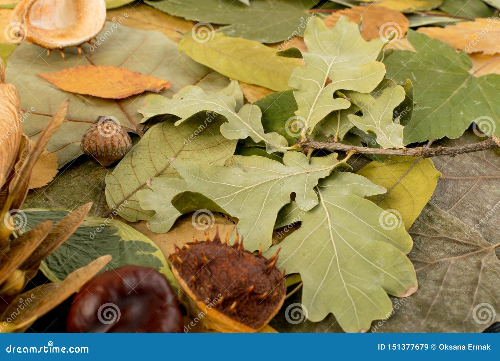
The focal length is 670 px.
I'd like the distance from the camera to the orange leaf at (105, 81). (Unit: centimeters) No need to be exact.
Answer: It's about 28 cm away.
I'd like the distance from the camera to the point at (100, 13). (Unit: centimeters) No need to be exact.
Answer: It's about 29 cm away.
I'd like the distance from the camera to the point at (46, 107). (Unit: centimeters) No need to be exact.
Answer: It's about 26 cm away.
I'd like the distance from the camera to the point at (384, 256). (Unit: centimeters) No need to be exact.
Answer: It's about 21 cm away.
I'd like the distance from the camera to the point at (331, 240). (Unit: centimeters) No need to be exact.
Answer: It's about 22 cm away.
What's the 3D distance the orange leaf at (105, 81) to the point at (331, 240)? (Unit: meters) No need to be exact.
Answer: About 0.12 m apart.
